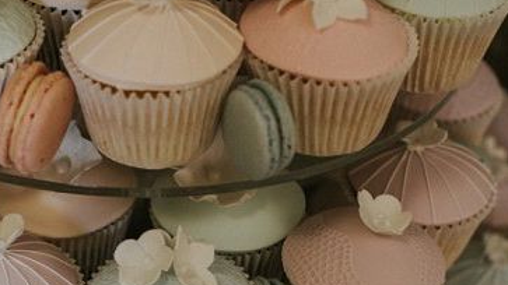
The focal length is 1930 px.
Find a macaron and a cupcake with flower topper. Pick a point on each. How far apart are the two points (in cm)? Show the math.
Macaron: at (31, 118), depth ~ 73.4 cm
Cupcake with flower topper: at (329, 53), depth ~ 74.6 cm
Gap across the image ~ 11.7 cm
Depth gap = 74.6 - 73.4 = 1.2 cm
Straight-line distance = sqrt(gap across the image**2 + depth gap**2) = sqrt(11.7**2 + 1.2**2) = 11.8 cm
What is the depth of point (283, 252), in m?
0.802
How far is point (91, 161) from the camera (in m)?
0.786
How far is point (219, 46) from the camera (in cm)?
73.6
